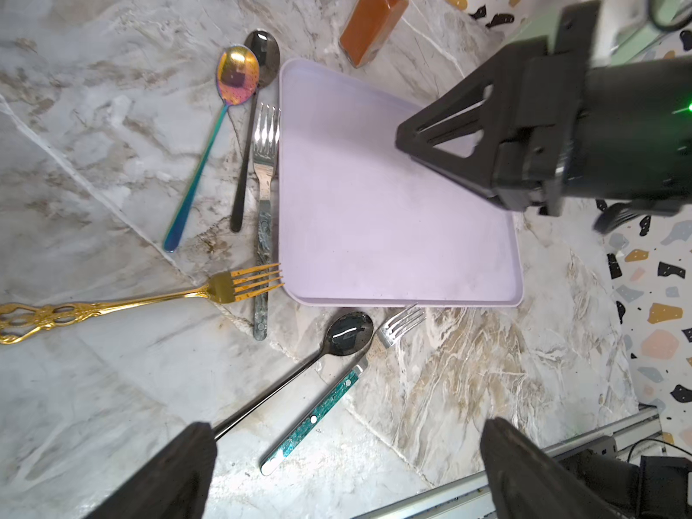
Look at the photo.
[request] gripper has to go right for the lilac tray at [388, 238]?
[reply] Yep
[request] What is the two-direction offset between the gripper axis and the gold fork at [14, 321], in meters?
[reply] 0.23 meters left; 0.03 meters down
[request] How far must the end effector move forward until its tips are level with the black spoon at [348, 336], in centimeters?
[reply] 18 centimeters
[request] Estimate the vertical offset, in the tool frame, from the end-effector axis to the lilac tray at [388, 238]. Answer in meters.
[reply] 0.04 meters down
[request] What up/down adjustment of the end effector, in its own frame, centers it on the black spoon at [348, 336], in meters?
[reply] 0.11 meters down
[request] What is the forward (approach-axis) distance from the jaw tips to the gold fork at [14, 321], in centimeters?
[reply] 10 centimeters
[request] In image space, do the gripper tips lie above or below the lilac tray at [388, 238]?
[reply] Below
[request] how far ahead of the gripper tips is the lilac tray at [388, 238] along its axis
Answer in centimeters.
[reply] 27 centimeters
